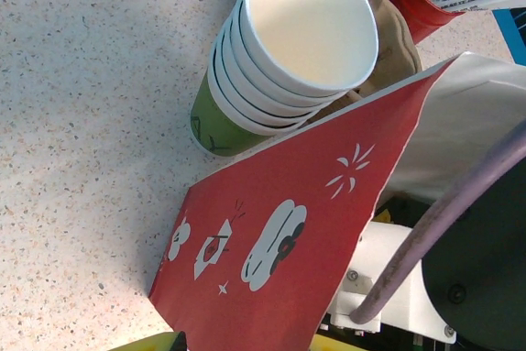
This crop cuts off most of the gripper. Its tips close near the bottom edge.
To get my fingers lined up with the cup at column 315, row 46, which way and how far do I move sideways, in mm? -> Just about 44 millimeters to the right.
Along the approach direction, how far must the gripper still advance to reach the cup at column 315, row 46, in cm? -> About 16.1 centimeters along the axis.
